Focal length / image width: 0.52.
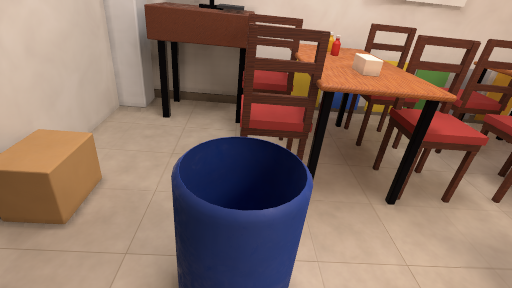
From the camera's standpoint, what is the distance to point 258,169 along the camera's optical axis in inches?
45.54

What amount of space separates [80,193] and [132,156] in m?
0.513

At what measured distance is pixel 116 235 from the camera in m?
1.333

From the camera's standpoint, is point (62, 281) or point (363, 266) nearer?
point (62, 281)

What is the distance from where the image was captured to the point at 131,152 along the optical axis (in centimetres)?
198.9

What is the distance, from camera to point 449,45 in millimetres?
1672

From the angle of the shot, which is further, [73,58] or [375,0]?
[375,0]

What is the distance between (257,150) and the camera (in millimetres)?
1117

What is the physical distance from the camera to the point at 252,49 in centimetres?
129.8

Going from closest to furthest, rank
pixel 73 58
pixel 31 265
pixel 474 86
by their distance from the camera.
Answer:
pixel 31 265 < pixel 73 58 < pixel 474 86

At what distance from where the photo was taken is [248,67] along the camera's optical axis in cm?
133.8

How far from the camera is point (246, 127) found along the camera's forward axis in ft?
4.914

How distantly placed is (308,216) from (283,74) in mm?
1325

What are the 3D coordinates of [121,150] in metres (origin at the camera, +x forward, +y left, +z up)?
(2.000, 0.988, -0.048)

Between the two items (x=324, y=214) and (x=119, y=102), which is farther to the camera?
(x=119, y=102)

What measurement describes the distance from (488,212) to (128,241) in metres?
2.178

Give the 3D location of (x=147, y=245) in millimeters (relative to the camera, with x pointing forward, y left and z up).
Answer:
(1300, 518, -485)

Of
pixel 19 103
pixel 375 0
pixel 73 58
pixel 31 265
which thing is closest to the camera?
pixel 31 265

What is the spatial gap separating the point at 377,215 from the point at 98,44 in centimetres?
243.9

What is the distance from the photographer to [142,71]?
2.538m

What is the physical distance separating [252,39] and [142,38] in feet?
5.362

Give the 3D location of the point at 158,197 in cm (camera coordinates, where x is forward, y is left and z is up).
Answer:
(159.9, 57.2, -31.4)

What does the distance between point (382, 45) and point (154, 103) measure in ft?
7.377
